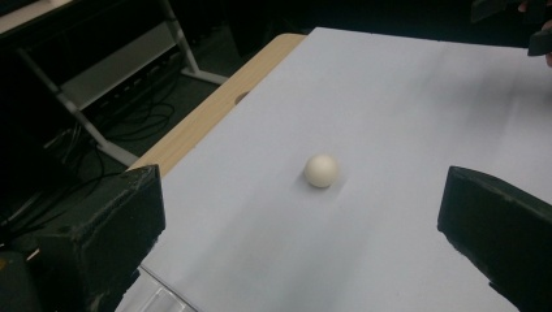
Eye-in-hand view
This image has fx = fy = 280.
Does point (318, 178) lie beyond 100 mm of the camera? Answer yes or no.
Yes

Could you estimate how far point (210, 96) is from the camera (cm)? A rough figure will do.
57 cm

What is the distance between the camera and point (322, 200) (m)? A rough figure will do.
0.34 m

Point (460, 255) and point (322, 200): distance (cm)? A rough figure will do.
15 cm

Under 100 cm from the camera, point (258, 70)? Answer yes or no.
Yes

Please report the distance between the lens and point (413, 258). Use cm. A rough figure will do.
28 cm

